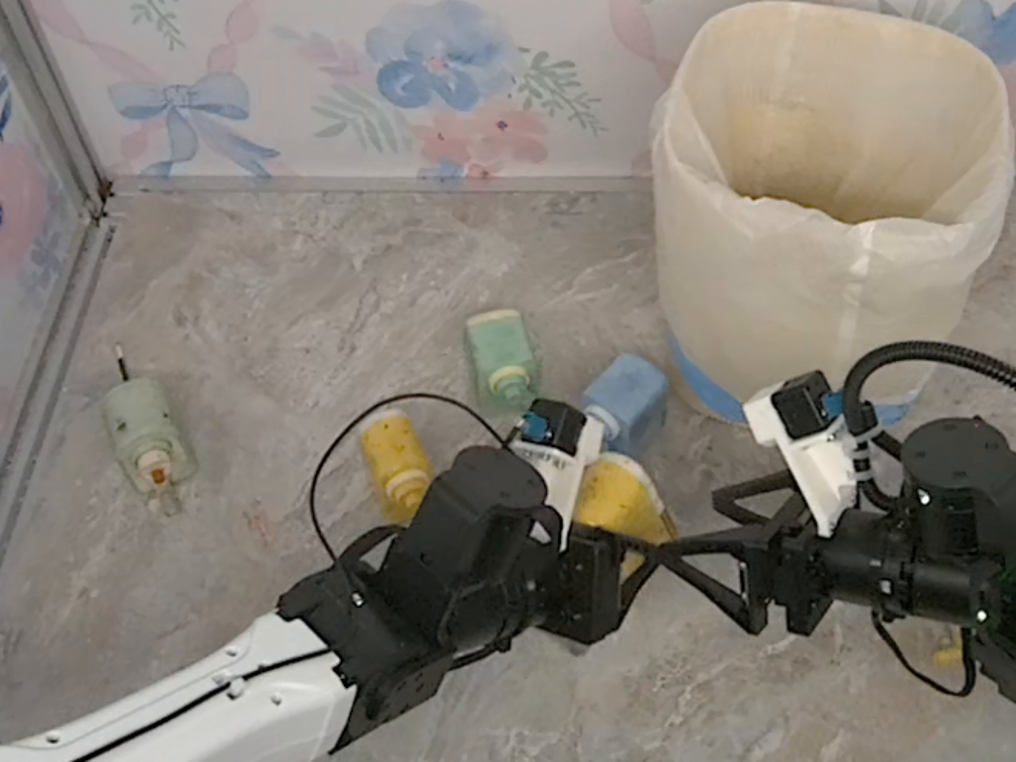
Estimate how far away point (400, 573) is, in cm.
64.4
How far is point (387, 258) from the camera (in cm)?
117.3
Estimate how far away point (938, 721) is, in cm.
88.0
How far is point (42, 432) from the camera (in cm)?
106.4
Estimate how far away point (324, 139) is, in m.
1.218
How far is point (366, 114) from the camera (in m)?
1.198
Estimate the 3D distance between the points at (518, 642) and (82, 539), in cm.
46.2
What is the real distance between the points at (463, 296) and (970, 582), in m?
0.637
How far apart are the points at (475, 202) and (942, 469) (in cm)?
70.5
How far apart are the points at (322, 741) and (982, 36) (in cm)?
89.9
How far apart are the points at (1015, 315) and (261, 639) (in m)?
0.820
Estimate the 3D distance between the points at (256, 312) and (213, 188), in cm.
19.1
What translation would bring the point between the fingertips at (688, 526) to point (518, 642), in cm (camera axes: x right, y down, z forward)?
-11.0, 6.1, -5.6
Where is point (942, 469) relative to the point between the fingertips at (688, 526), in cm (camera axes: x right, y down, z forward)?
12.1, -6.0, -15.1
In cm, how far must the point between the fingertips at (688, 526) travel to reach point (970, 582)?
20.2
